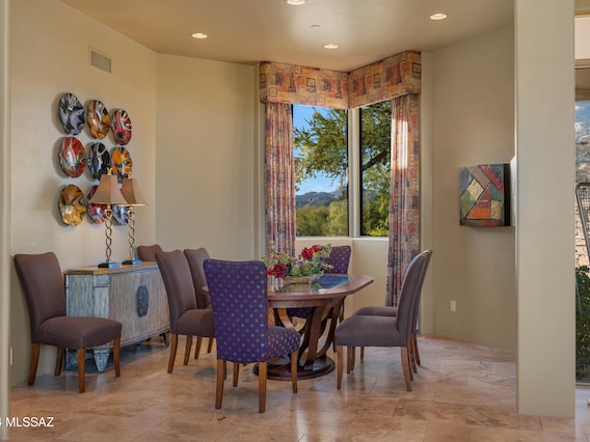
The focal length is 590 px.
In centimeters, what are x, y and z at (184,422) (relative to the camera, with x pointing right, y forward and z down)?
(-68, 363, 125)

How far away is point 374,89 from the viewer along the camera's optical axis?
22.7ft

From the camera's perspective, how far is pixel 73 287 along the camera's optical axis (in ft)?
16.0

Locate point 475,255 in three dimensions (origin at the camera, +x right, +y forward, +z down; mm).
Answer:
(1840, 5982, 355)

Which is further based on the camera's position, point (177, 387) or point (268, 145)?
point (268, 145)

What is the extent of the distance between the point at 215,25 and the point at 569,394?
14.1ft

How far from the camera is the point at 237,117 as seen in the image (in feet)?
22.8

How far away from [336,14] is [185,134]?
2.32 meters

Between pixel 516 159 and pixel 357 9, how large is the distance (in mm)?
2218

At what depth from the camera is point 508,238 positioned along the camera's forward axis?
563cm

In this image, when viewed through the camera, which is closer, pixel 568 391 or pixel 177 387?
pixel 568 391

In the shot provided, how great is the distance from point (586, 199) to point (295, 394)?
2557 millimetres

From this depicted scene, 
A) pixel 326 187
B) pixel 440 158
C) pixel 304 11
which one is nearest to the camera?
pixel 304 11

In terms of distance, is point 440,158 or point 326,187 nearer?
point 440,158

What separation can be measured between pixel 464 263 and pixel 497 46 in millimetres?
2193

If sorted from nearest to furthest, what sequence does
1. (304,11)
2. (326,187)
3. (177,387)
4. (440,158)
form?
(177,387) → (304,11) → (440,158) → (326,187)

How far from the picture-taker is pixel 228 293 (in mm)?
3769

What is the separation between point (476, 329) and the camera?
19.6ft

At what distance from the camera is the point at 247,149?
23.1 ft

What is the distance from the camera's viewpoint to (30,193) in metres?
4.69

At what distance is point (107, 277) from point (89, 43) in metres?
2.21

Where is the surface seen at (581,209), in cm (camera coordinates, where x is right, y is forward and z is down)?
(202, 413, -8)

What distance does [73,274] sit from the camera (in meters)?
4.87
